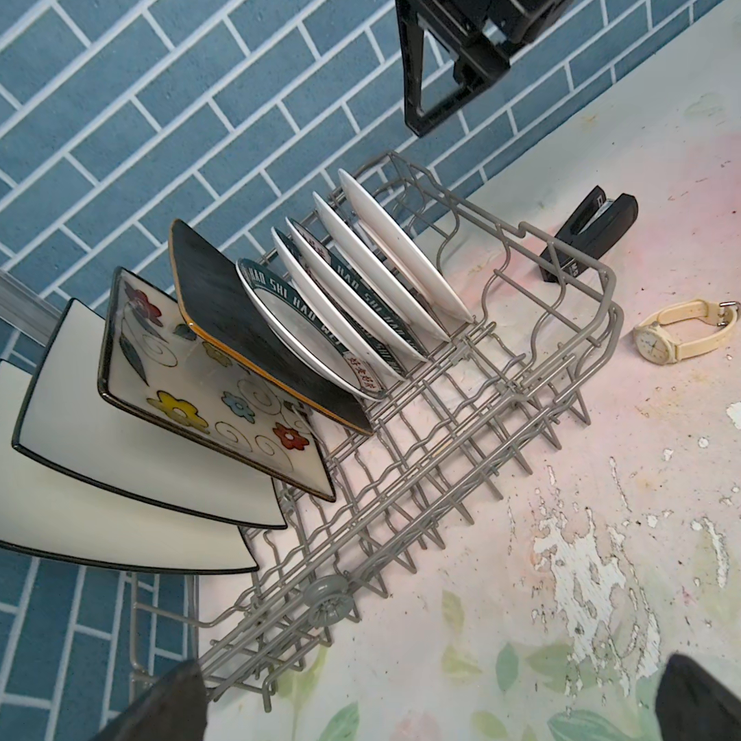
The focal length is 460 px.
**Relative to the cream wristwatch, is steering to the right a move toward or away from it?**
toward

**If each half of the frame held a separate inventory, which half's inventory, right or left, would be missing the cream wristwatch?**
left

**Would the flowered plate located at <169, 376> be right of centre in a horizontally flipped copy of this image?**
yes

